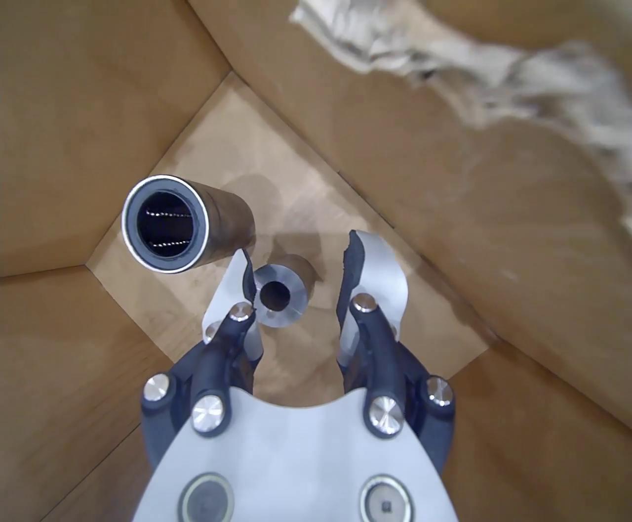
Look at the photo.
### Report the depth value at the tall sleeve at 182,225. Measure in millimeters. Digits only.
151

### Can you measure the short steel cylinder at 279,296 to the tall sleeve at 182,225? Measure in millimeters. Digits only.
77

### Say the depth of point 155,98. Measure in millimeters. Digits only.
147

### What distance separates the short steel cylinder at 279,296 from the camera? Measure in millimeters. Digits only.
142

